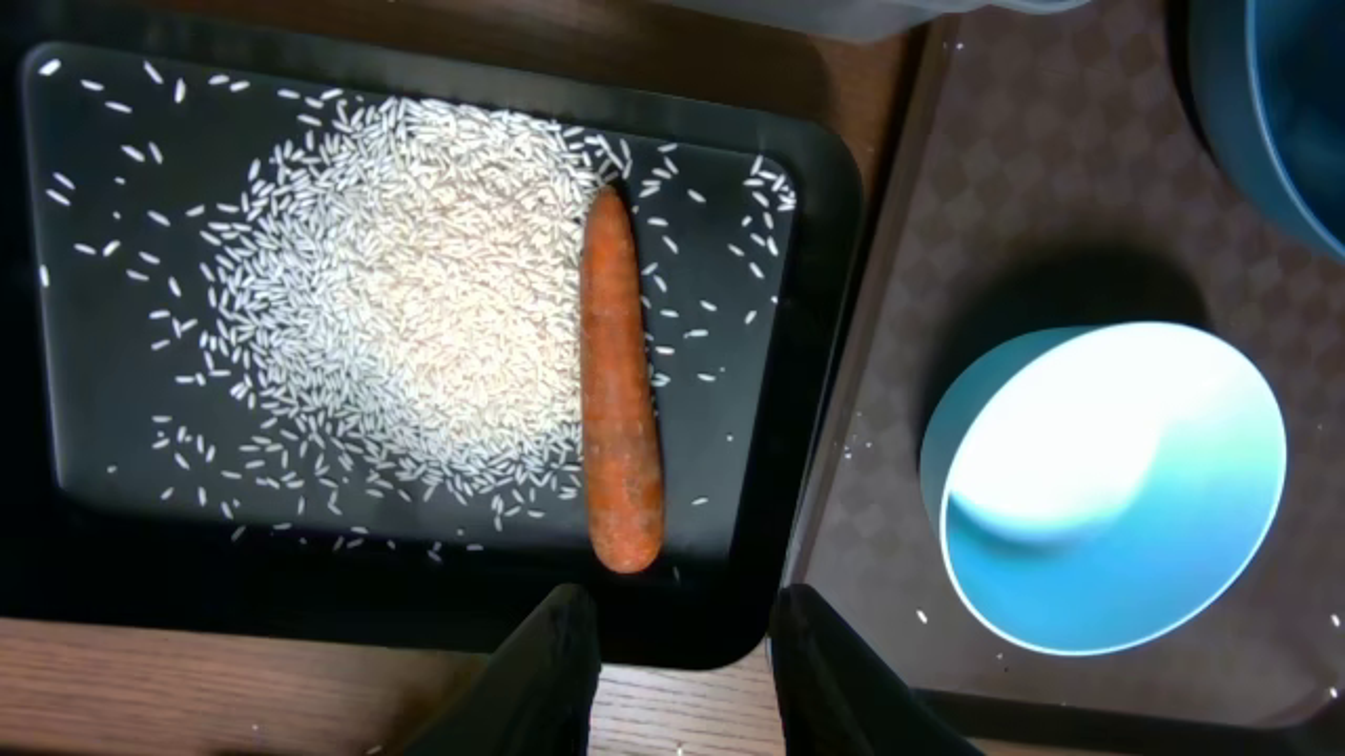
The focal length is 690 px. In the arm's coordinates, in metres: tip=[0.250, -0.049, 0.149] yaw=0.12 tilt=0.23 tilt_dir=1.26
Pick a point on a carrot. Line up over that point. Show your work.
Carrot: at (623, 471)
Going straight down, the gripper lands at: (636, 379)
Error right in the image ≈ -0.005 m
Error up in the image ≈ -0.031 m
Image right, in the arm's axes = (cos(yaw), sin(yaw)) = (cos(0.12), sin(0.12)) = (0.993, 0.120)
Image up, in the arm's axes = (-sin(yaw), cos(yaw)) = (-0.120, 0.993)
Move = error right · image right + error up · image up = -0.005 · (0.993, 0.120) + (-0.031) · (-0.120, 0.993) = (-0.001, -0.031) m
Target = tip + move = (0.250, -0.049) + (-0.001, -0.031) = (0.249, -0.080) m
Distance to move = √((-0.001)² + (-0.031)²) = 0.031 m
Lined up before moving (within 0.02 m)? 0.031 ≥ 0.02, so no
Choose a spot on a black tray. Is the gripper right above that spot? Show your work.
Black tray: at (118, 565)
Going straight down, the gripper lands at: (636, 379)
Error right in the image ≈ -0.188 m
Error up in the image ≈ -0.071 m
Image right, in the arm's axes = (cos(yaw), sin(yaw)) = (cos(0.12), sin(0.12)) = (0.993, 0.120)
Image up, in the arm's axes = (-sin(yaw), cos(yaw)) = (-0.120, 0.993)
Move = error right · image right + error up · image up = -0.188 · (0.993, 0.120) + (-0.071) · (-0.120, 0.993) = (-0.178, -0.093) m
Target = tip + move = (0.250, -0.049) + (-0.178, -0.093) = (0.072, -0.142) m
Distance to move = √((-0.178)² + (-0.093)²) = 0.201 m
Lined up (within 0.02 m)? 0.201 ≥ 0.02, so no
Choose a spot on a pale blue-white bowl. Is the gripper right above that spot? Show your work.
Pale blue-white bowl: at (1104, 448)
Going straight down, the gripper lands at: (636, 379)
Error right in the image ≈ 0.183 m
Error up in the image ≈ -0.034 m
Image right, in the arm's axes = (cos(yaw), sin(yaw)) = (cos(0.12), sin(0.12)) = (0.993, 0.120)
Image up, in the arm's axes = (-sin(yaw), cos(yaw)) = (-0.120, 0.993)
Move = error right · image right + error up · image up = 0.183 · (0.993, 0.120) + (-0.034) · (-0.120, 0.993) = (0.186, -0.012) m
Target = tip + move = (0.250, -0.049) + (0.186, -0.012) = (0.436, -0.061) m
Distance to move = √(0.186² + (-0.012)²) = 0.186 m
Lined up (within 0.02 m)? 0.186 ≥ 0.02, so no
